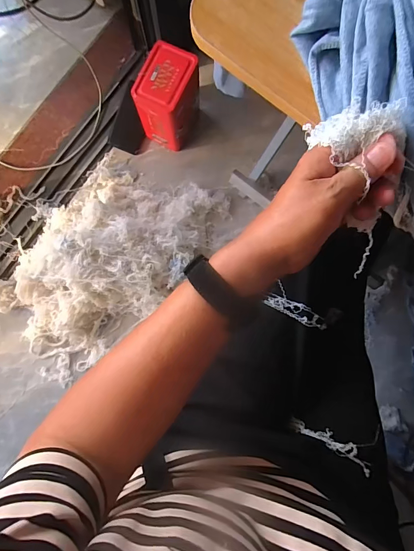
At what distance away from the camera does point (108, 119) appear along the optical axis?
80.4 cm

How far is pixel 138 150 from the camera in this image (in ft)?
2.66

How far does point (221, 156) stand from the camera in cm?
81.1

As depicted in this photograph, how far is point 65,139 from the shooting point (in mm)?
810

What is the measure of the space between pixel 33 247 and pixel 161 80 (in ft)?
1.54

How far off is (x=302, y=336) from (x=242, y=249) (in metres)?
0.23

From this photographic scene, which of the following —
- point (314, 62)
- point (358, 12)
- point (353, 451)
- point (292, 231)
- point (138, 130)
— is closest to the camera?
point (292, 231)

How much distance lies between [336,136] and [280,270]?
0.10 metres

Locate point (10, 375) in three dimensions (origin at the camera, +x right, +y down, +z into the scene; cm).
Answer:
(-46.1, 23.6, 79.4)

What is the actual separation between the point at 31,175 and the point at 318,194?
2.585 feet

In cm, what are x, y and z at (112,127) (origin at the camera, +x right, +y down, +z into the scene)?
(-22.4, -35.1, 80.5)

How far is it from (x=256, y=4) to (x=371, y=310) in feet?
2.23

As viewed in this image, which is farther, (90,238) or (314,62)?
(90,238)

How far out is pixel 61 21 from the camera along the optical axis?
31.51 inches

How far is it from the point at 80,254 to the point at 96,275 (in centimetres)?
5.3

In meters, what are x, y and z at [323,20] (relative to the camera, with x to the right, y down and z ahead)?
(0.098, -0.215, 0.285)

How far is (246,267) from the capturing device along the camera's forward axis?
0.24 m

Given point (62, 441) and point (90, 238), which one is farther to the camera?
point (90, 238)

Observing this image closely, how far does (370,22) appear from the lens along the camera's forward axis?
0.26 meters

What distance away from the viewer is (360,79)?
10.65 inches

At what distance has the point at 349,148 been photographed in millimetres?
240

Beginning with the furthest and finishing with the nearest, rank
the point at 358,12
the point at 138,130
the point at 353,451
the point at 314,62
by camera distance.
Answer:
1. the point at 138,130
2. the point at 353,451
3. the point at 314,62
4. the point at 358,12

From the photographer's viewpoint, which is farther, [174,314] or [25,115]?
[25,115]
